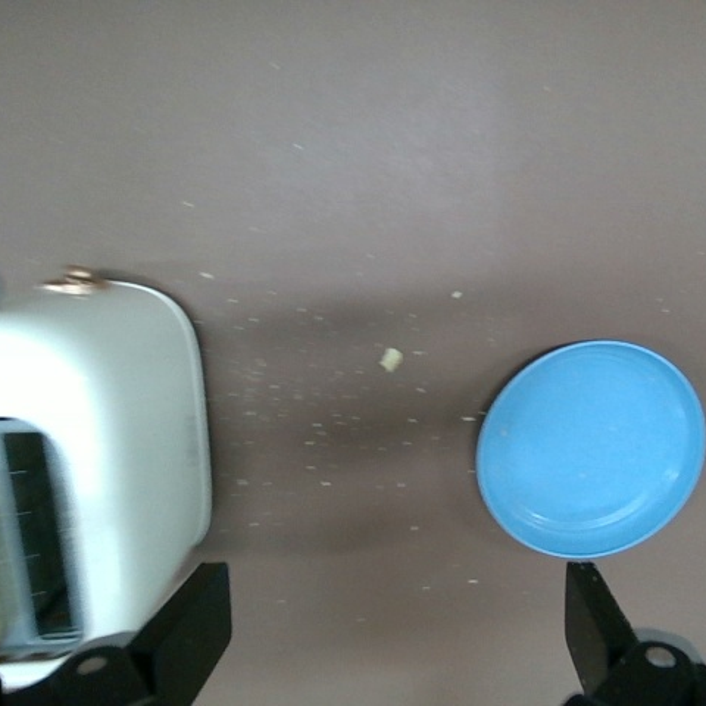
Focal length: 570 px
my fingertips and the toaster, less than 40 centimeters apart? (yes/no)
yes
how far forward along the gripper's axis is the blue plate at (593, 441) relative to the finger tips
Tell me briefly.
Approx. 33.3 centimeters.
My fingers vs the blue plate: how far apart, left to right? Tell me briefly.
That's 14.8 centimeters to the right.
